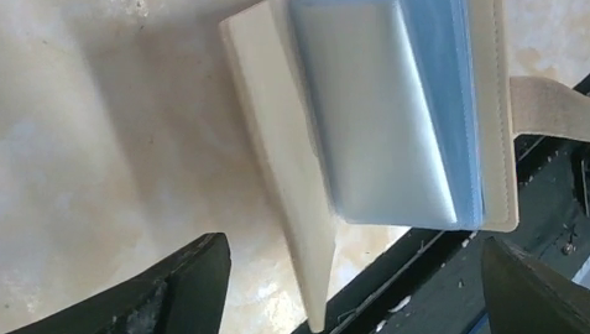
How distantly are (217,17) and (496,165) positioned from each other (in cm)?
11.2

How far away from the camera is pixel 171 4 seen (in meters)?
0.185

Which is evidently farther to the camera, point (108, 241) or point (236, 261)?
point (236, 261)

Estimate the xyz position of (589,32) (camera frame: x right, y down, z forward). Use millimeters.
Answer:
(209, -95, 360)

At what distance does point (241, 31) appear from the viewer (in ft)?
0.572

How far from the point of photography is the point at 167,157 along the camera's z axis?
0.193 m

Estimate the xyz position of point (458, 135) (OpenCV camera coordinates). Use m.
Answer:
(0.058, -0.011, 0.184)

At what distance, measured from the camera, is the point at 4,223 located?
6.56 inches

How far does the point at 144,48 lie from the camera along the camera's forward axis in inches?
7.17

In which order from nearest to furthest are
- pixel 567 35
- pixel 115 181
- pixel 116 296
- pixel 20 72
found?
pixel 116 296
pixel 20 72
pixel 115 181
pixel 567 35

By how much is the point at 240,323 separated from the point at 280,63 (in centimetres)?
10.8

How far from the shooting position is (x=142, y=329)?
0.094 meters

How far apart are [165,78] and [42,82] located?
38 millimetres

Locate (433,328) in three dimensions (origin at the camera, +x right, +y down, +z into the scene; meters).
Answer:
(0.081, 0.095, 0.305)

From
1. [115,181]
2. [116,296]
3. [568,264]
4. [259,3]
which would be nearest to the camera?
[116,296]

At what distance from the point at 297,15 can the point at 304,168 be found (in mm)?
57

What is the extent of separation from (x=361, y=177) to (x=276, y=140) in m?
0.043

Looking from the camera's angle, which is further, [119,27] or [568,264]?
[568,264]

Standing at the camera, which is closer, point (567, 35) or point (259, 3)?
point (259, 3)

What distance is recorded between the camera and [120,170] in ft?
0.605

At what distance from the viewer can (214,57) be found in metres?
0.197

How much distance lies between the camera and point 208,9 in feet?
0.633

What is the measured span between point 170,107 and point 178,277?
0.092 meters
